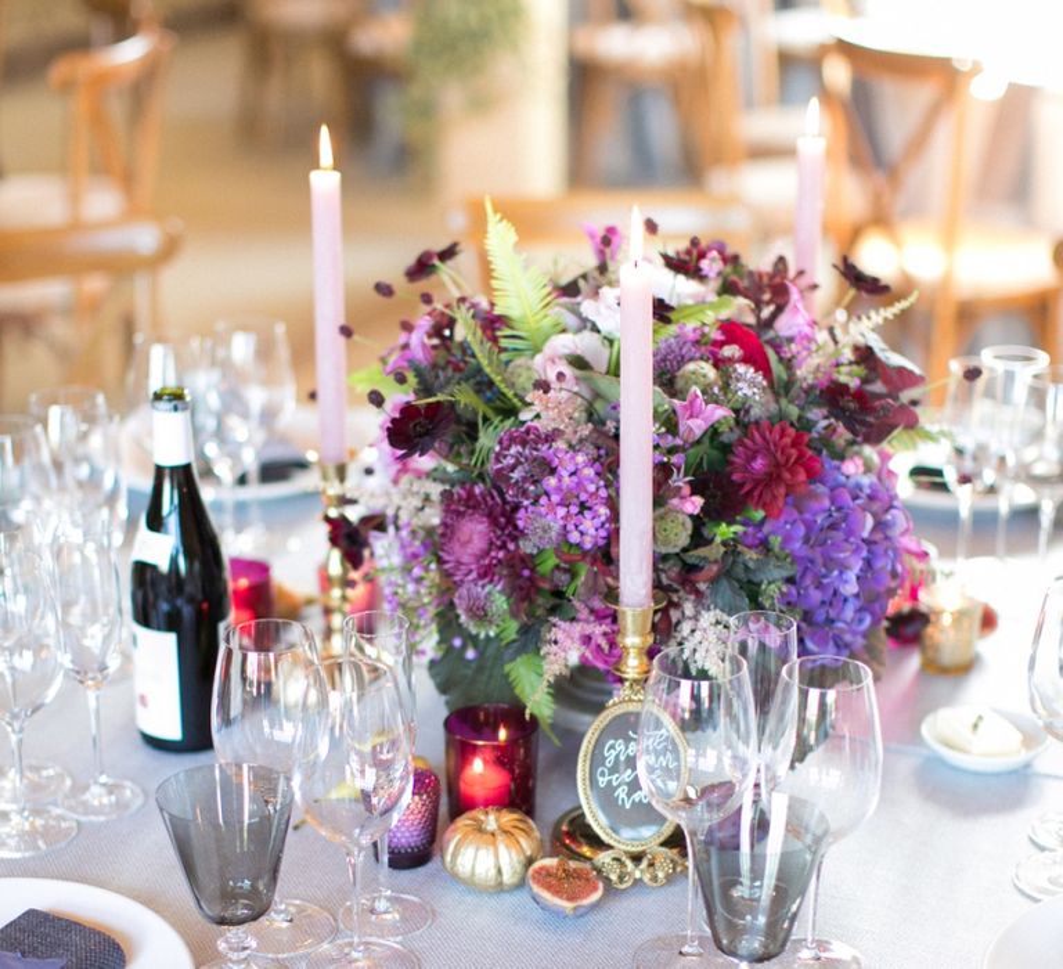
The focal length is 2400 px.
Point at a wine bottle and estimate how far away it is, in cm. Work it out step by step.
Pixel: (175, 590)
Endpoints: (175, 388), (177, 748)
Span in pixels = √((177 - 175)² + (748 - 388)²) = 360 px
True span ≈ 28.9 cm
Depth = focal length · true span / span in pixels = 2400 · 28.9 / 360 = 192.7 cm
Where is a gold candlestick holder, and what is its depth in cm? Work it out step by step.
Pixel: (615, 775)
Endpoints: (618, 886), (626, 607)
Span in pixels = √((626 - 618)² + (886 - 607)²) = 279 px
True span ≈ 20.0 cm
Depth = focal length · true span / span in pixels = 2400 · 20.0 / 279 = 172.0 cm
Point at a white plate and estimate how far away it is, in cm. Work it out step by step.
Pixel: (266, 492)
Endpoints: (122, 461), (374, 439)
Span in pixels = √((374 - 122)² + (461 - 439)²) = 253 px
True span ≈ 25.8 cm
Depth = focal length · true span / span in pixels = 2400 · 25.8 / 253 = 244.7 cm
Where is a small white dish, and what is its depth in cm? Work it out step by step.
Pixel: (988, 760)
Endpoints: (926, 745), (1047, 744)
Span in pixels = √((1047 - 926)² + (745 - 744)²) = 121 px
True span ≈ 9.3 cm
Depth = focal length · true span / span in pixels = 2400 · 9.3 / 121 = 184.5 cm
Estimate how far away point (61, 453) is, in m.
2.15
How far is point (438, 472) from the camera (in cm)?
183.9
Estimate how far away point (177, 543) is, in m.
1.95
